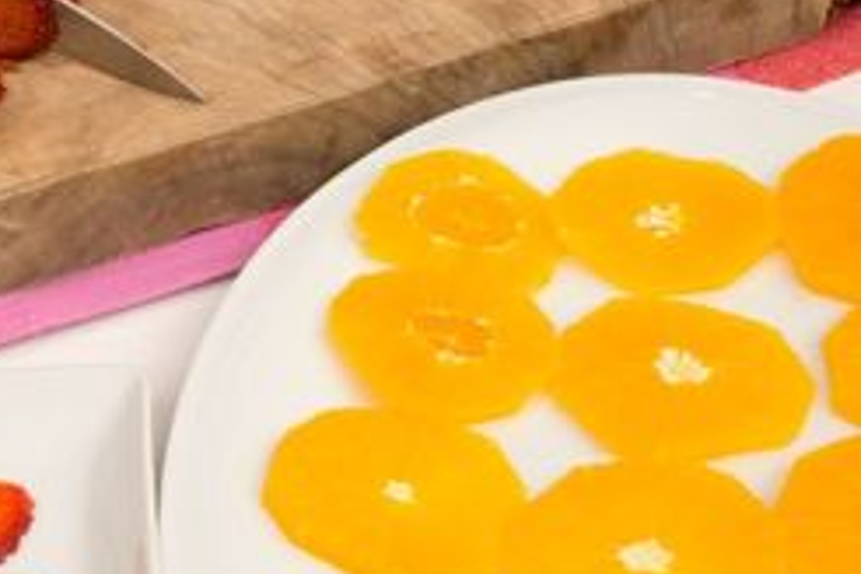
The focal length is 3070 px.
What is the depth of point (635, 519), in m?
0.750
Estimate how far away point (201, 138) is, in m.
0.858
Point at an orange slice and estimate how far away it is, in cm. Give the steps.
Location: (680, 379)
Endpoints: (561, 365), (813, 397)
Apparent span = sqrt((813 - 561)^2 + (397 - 365)^2) = 254 px
Actual span: about 6.5 cm
Distance = focal length * actual span / apparent span = 3070 * 6.5 / 254 = 78.6 cm
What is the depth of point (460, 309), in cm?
80.7
